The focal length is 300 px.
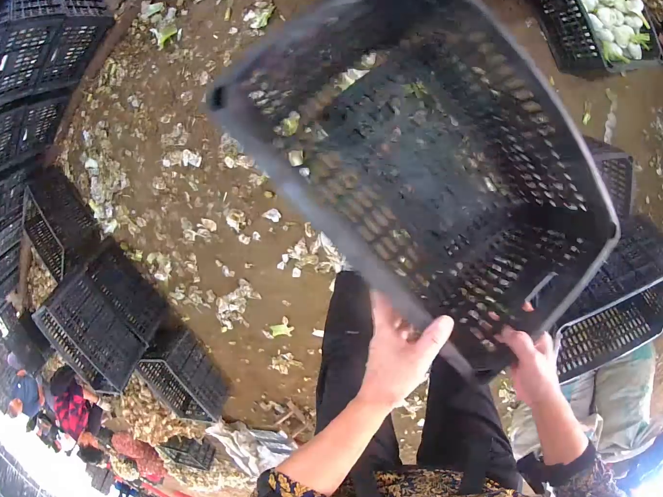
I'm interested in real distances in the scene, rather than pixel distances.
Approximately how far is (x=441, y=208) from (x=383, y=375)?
0.30m

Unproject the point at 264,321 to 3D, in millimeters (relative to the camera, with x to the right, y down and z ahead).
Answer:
(-266, 277, 1118)

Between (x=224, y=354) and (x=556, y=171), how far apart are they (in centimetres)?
134.5

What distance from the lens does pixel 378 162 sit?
445mm

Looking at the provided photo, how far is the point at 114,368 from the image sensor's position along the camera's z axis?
33.86 inches

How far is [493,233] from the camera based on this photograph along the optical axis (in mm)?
461

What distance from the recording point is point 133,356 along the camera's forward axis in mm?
946

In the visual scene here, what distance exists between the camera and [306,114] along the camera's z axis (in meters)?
0.43

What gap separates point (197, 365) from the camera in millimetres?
1193

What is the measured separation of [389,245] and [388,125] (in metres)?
0.19

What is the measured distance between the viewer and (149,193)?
0.92 m

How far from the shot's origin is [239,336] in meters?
1.18

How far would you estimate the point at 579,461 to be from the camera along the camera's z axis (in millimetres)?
193

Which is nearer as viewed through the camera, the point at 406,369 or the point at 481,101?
the point at 406,369

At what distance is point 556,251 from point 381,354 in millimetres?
305

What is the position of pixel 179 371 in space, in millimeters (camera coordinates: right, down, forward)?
(-683, 509, 1105)

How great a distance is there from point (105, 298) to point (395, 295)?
3.663 ft

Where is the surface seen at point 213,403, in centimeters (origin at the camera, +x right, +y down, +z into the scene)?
(-60.3, 73.3, 124.1)

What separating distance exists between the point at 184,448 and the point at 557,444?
2595 mm
